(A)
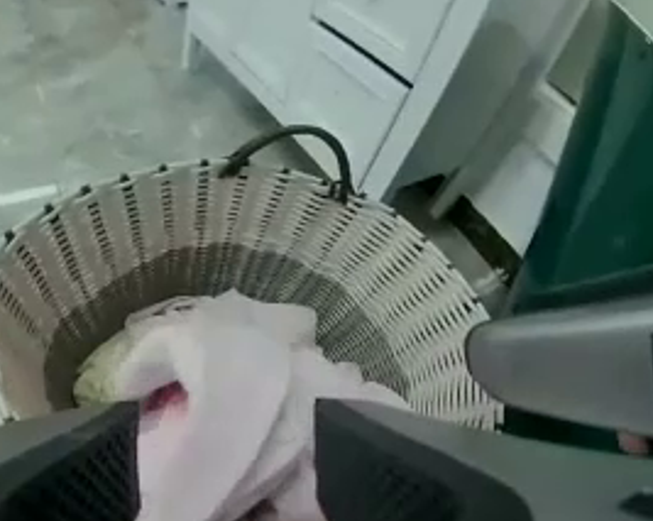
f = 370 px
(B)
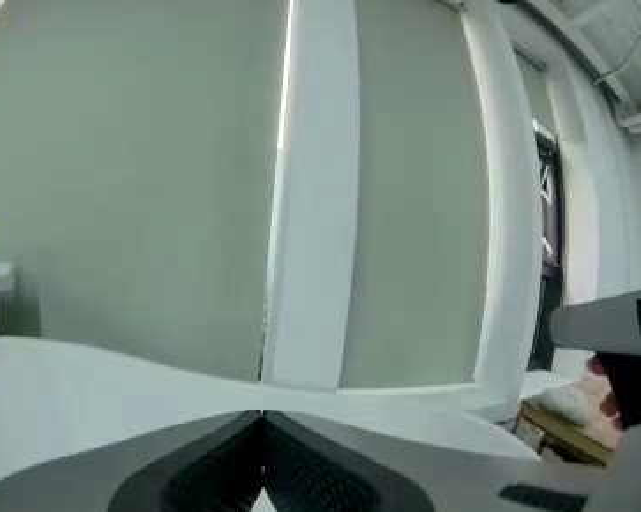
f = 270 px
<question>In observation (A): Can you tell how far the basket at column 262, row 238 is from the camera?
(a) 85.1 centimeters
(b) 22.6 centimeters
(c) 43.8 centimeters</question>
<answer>c</answer>
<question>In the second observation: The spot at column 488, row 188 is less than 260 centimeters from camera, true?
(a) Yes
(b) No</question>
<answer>a</answer>
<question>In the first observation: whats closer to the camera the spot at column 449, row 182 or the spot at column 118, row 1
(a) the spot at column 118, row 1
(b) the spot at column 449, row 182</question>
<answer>b</answer>
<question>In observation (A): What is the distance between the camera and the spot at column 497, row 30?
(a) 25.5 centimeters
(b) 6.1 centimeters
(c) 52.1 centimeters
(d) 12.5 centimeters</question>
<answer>c</answer>
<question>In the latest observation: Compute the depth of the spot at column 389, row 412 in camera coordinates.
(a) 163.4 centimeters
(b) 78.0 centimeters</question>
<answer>b</answer>
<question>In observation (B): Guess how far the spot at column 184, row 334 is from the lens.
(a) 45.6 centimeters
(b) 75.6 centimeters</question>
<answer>b</answer>
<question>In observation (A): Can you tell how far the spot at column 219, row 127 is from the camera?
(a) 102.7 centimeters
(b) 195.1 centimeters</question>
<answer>a</answer>
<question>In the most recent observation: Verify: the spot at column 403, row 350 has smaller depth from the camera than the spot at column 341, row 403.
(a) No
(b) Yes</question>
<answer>a</answer>
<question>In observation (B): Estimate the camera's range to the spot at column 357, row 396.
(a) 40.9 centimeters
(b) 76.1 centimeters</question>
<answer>b</answer>
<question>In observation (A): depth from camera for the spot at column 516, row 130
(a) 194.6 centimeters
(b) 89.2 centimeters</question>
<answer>b</answer>
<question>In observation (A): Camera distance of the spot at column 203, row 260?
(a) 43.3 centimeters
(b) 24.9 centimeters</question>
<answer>a</answer>
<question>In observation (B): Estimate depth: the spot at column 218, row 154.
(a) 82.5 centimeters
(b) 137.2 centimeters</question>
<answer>a</answer>
